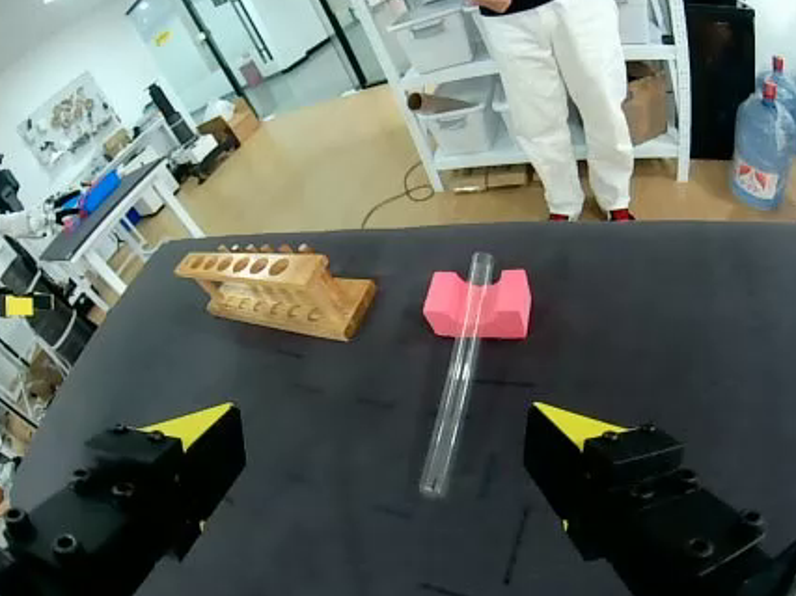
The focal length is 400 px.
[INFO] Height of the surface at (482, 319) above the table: 1.8 cm
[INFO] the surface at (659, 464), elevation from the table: 18.8 cm
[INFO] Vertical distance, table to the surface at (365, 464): 0.0 cm
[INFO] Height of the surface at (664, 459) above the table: 18.8 cm
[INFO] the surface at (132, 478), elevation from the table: 22.7 cm
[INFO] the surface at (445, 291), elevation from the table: 3.7 cm
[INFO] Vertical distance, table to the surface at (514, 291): 4.0 cm
